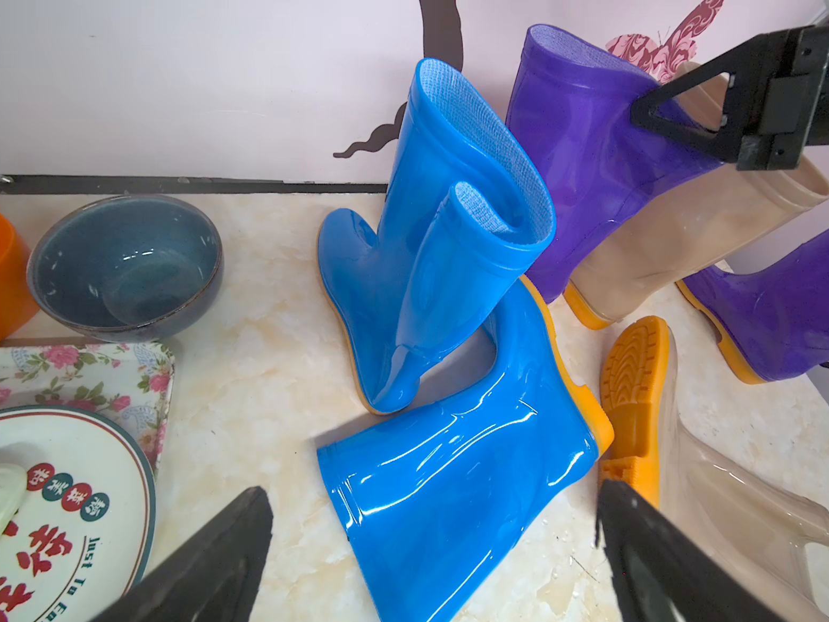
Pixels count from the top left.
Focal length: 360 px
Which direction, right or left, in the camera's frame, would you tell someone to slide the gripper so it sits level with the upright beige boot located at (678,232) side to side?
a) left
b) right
b
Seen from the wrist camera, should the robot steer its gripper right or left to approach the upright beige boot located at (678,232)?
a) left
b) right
b
